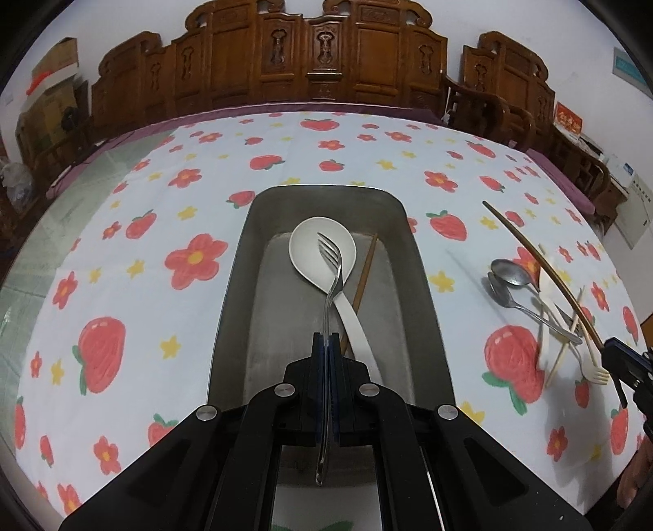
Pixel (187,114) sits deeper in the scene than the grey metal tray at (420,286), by 80.4 centimeters.
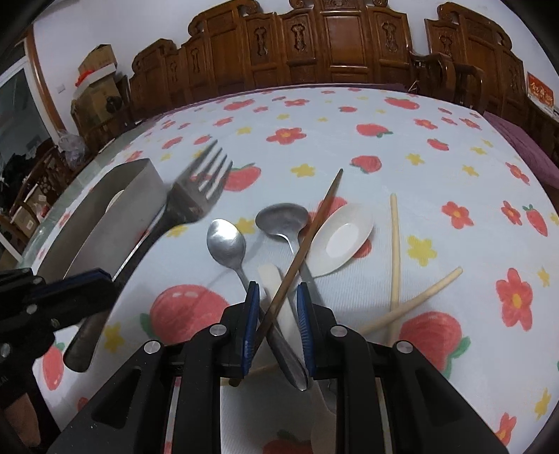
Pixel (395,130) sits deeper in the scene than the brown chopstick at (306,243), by 11.2 centimeters.
